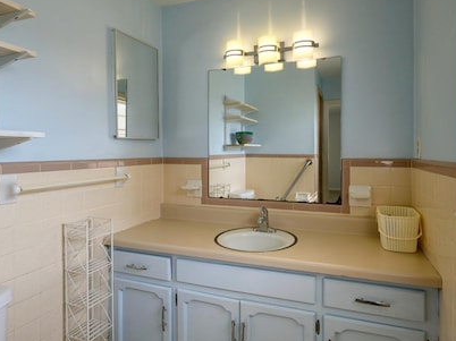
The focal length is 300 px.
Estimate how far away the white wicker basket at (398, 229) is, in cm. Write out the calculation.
Edge pixels: (398, 205), (398, 252)
Physical size ~ 22.7 cm
Apparent size = 252 - 205 = 47 px
Distance from the camera = focal length * physical size / apparent size = 300 * 22.7 / 47 = 144.9 cm
